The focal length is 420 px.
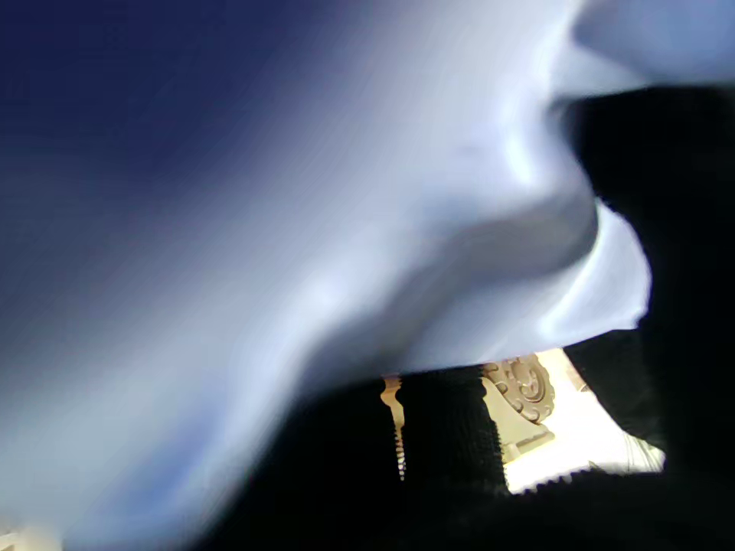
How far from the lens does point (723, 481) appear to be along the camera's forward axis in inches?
1.95

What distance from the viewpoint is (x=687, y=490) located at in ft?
0.163

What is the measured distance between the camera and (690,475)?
0.051 meters

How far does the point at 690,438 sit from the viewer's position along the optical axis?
2.10 inches

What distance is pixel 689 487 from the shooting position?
50mm
